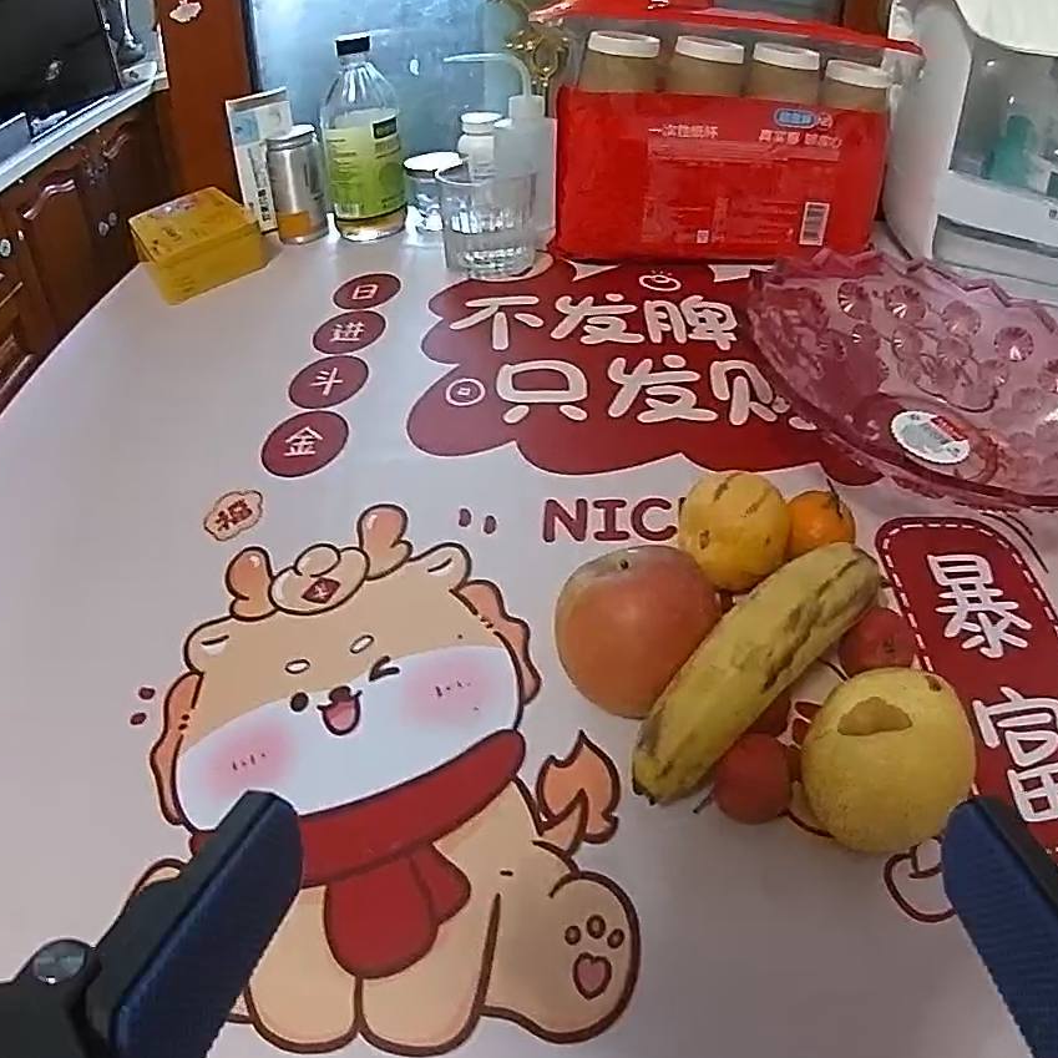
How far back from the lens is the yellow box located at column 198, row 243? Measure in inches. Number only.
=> 21.9
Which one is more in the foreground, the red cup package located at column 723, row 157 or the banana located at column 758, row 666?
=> banana
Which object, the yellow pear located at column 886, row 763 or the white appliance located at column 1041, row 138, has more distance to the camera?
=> white appliance
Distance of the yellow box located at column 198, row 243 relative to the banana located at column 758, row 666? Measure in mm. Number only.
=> 603
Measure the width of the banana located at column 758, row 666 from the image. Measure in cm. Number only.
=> 3.6
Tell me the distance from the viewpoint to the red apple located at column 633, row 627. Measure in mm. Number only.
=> 293
